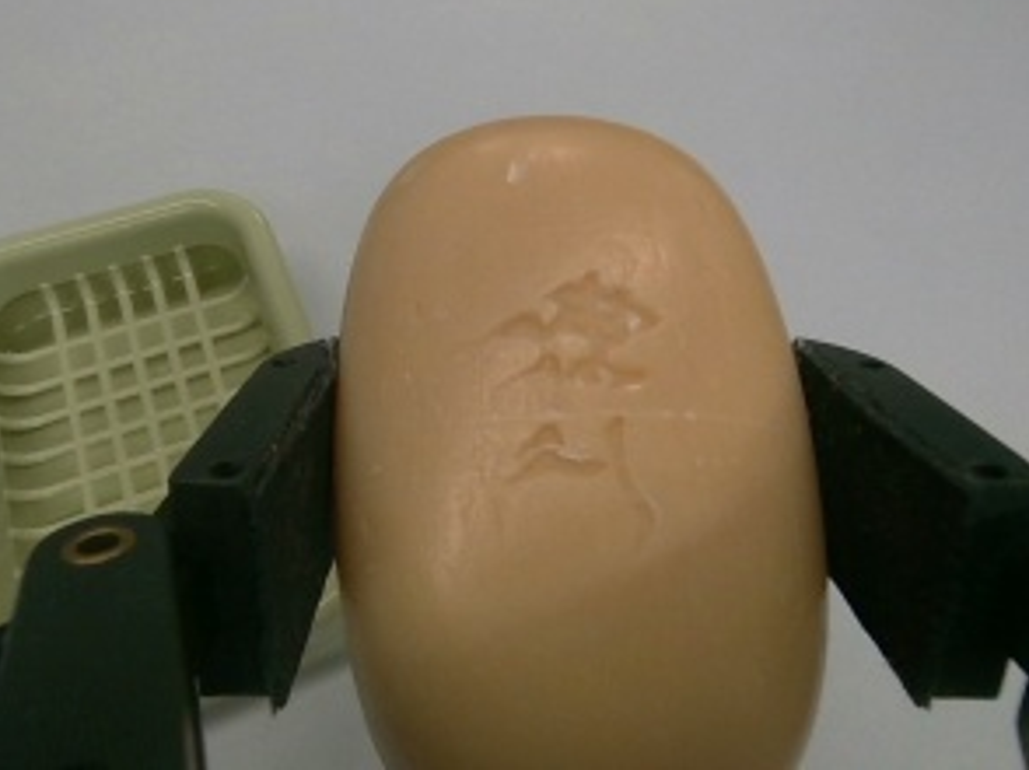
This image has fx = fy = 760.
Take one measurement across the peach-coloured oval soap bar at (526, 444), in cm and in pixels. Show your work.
Physical size: about 5.0 cm
Edge pixels: (341, 444), (806, 444)
Size in pixels = 806 - 341 = 465 px
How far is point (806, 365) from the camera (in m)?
0.091
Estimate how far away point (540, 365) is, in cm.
7.8
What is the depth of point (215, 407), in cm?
19.3
